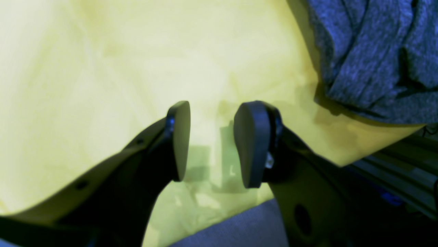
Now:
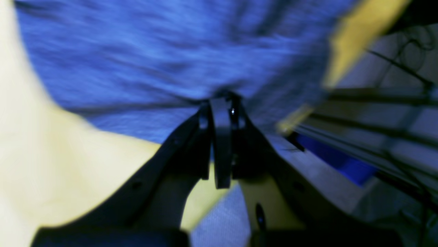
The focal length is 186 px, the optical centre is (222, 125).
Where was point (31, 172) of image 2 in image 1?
[173, 78]
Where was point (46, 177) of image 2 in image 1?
[183, 89]
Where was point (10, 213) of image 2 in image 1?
[130, 105]
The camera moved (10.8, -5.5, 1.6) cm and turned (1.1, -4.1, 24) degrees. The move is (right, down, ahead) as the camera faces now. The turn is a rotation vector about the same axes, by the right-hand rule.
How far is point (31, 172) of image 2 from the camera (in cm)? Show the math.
Match in image 1: (173, 78)
Lens distortion: small
With the camera's turn undone = (173, 78) rotated by (-1.1, 4.1, -24) degrees = (173, 103)
Disparity in x = 173 - 31 = 142 px
Pixels from centre = 173 - 222 = -49 px
Depth = (focal length * move right - pixels from centre * move ahead) / disparity = (186 * 10.8 - (-49) * 1.6) / 142 = (2008.8 - (-78.4)) / 142 = 2087.2 / 142 = 14.7 cm
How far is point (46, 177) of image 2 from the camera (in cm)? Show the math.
Match in image 1: (183, 89)
Lens distortion: small
With the camera's turn undone = (183, 89) rotated by (-1.1, 4.1, -24) degrees = (186, 109)
Disparity in x = 186 - 46 = 140 px
Pixels from centre = 186 - 222 = -36 px
Depth = (focal length * move right - pixels from centre * move ahead) / disparity = (186 * 10.8 - (-36) * 1.6) / 140 = (2008.8 - (-57.6)) / 140 = 2066.4 / 140 = 14.8 cm
